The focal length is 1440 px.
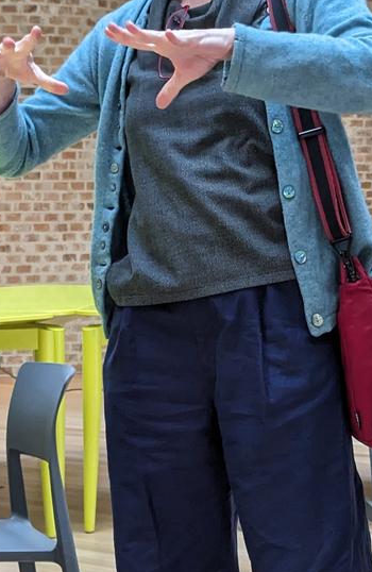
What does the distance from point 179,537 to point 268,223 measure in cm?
50

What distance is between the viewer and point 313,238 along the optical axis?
2113 millimetres

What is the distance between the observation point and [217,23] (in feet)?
7.19

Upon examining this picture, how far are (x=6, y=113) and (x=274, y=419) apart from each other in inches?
25.2

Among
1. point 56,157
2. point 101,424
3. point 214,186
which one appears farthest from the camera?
point 56,157

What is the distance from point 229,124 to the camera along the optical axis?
2.14 metres

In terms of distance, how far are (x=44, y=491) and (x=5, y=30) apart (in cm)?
519

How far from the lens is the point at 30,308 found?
5658mm

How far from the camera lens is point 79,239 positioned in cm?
1039

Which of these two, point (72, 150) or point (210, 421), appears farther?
point (72, 150)

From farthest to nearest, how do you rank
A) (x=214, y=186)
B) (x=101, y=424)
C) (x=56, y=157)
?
1. (x=56, y=157)
2. (x=101, y=424)
3. (x=214, y=186)

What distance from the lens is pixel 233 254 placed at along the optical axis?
213cm

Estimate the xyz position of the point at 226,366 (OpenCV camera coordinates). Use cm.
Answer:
(6, 12, 211)

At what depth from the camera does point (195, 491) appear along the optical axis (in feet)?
7.20

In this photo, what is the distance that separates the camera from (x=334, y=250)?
7.01ft

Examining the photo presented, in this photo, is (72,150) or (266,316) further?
(72,150)

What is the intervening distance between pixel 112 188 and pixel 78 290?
4304mm

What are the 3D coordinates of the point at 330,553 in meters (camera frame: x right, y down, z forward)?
(0.21, 0.39, 2.14)

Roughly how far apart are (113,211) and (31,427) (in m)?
1.21

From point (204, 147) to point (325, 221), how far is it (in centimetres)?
21

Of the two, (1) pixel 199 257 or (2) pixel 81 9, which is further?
(2) pixel 81 9

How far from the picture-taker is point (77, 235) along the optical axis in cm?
1037

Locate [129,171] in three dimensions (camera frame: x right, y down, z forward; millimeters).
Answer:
(-89, -179, 2255)
